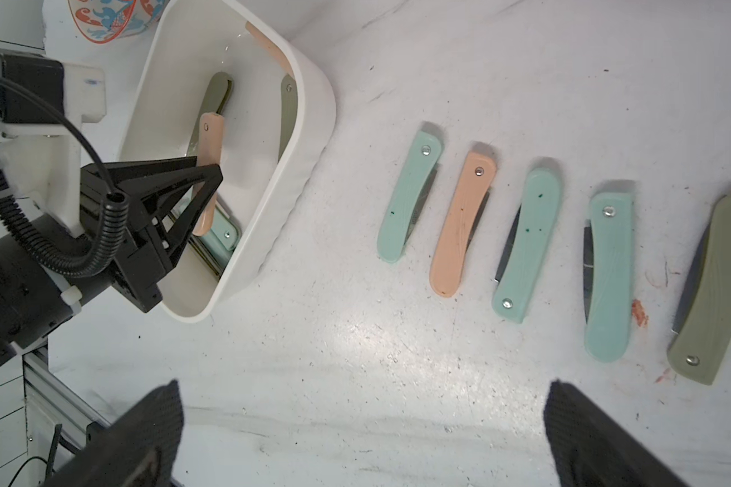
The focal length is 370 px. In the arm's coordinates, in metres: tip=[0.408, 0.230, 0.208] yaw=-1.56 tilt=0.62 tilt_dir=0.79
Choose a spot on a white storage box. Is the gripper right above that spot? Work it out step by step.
White storage box: pixel (203, 42)
Spot straight below the gripper: (483, 262)
Gap right in the image ~ -0.234 m
Gap up in the image ~ 0.166 m
Image right, in the arm's axes = (cos(yaw), sin(yaw)) = (cos(-1.56), sin(-1.56)) = (0.011, -1.000)
Image up, in the arm's axes = (-sin(yaw), cos(yaw)) = (1.000, 0.011)
Move = gap right * image right + gap up * image up = -0.234 * (0.011, -1.000) + 0.166 * (1.000, 0.011) = (0.163, 0.236) m
Goal = tip + move = (0.408, 0.230) + (0.163, 0.236) = (0.571, 0.466) m
Distance to move = sqrt(0.163**2 + 0.236**2) = 0.287 m
Lined up (within 0.02 m)? 0.287 >= 0.02, so no
